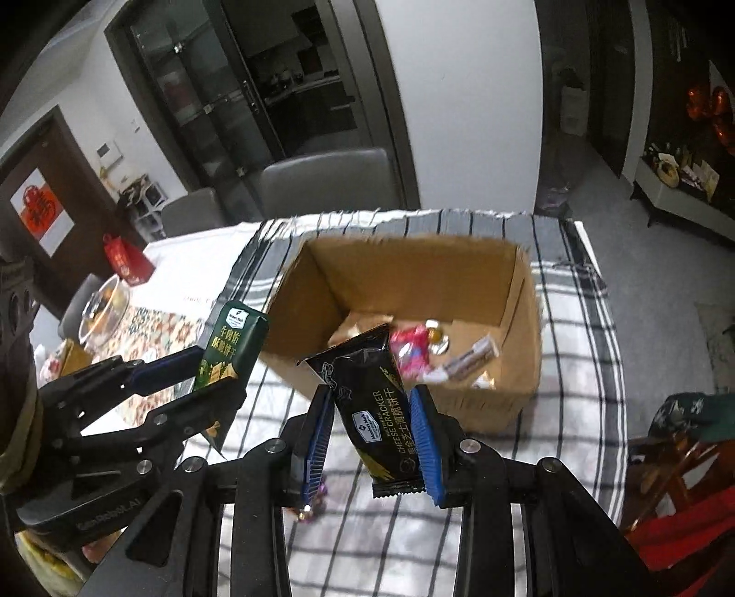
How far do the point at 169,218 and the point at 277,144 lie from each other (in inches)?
32.98

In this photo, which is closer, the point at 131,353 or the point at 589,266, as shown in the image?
the point at 589,266

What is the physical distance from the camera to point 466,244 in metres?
0.26

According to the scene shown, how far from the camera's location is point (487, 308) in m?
0.33

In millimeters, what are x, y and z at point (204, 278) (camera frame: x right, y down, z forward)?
(-406, -91, 595)

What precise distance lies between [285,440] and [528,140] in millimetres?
1350

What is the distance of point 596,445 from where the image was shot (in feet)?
0.76

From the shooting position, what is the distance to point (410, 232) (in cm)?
50.5

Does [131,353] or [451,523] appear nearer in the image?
[451,523]

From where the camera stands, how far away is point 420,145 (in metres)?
1.10

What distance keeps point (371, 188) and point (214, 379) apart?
1.782 ft

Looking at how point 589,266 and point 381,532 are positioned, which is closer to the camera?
point 381,532

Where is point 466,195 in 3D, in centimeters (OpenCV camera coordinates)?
(46.9, -60.5, 127.1)

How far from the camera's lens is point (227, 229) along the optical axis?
0.70 m

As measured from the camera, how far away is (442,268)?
0.29 metres

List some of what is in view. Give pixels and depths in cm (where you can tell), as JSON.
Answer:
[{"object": "glass bowl", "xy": [104, 310]}, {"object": "red bag", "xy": [127, 260]}, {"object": "black cheese cracker packet", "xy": [375, 404], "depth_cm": 11.5}, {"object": "green packet", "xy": [232, 342], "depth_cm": 14.1}, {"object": "red stool", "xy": [680, 519]}, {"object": "pink wrapper", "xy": [414, 352], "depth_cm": 34.0}]

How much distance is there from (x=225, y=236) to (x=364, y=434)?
74.5 cm

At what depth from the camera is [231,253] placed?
0.62 metres
